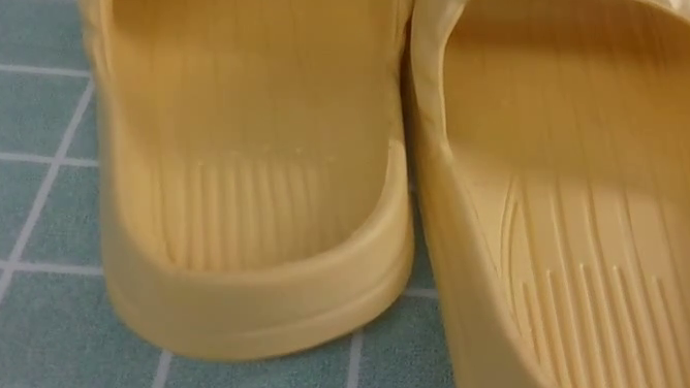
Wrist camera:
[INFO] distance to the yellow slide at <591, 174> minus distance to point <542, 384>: 6.9 centimetres
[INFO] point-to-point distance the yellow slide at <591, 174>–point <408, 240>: 6.2 centimetres
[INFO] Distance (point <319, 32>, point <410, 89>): 4.9 centimetres
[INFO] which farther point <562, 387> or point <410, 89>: point <410, 89>
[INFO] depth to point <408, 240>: 25.0 centimetres
